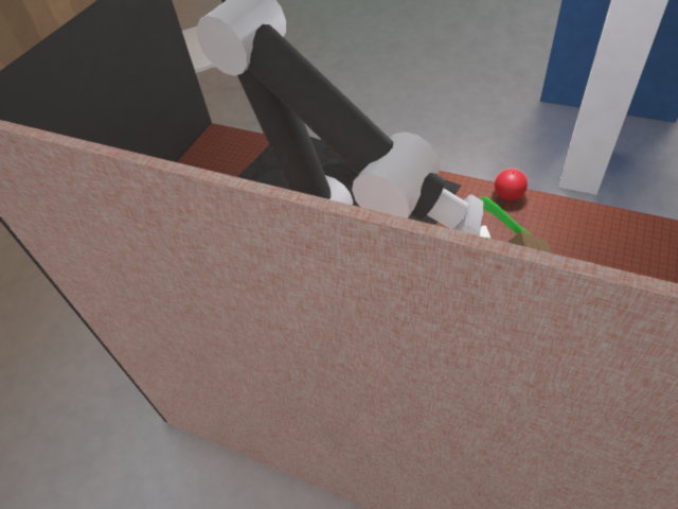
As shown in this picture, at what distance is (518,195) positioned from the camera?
1.401 meters

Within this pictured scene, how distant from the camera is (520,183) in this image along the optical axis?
54.60 inches

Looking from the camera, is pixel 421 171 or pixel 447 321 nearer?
pixel 447 321

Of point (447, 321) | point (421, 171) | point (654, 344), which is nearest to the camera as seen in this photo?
point (654, 344)

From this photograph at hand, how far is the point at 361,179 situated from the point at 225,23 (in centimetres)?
33.6

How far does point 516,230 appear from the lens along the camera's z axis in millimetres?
1012

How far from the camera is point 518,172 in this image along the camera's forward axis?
1.401m

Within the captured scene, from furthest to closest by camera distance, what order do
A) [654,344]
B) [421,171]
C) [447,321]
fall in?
[421,171], [447,321], [654,344]

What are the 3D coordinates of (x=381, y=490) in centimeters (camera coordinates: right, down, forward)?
(12.1, 66.7, 155.6)

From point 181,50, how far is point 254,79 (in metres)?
0.722

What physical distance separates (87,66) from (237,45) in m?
0.579

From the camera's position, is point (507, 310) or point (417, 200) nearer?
point (507, 310)

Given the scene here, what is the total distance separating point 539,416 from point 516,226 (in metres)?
0.335

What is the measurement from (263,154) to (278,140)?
1.984 ft

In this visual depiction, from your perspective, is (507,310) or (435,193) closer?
(507,310)

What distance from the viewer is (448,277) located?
2.342 feet

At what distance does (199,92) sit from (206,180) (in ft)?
3.412

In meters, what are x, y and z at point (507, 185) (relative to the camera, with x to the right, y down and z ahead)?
(0.427, -0.175, 1.390)

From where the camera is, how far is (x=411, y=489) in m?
1.438

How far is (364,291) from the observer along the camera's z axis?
32.27 inches

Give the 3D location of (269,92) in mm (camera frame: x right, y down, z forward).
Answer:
(-127, -295, 1002)

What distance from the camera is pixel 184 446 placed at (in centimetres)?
196.4

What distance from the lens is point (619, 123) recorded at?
225.2 centimetres
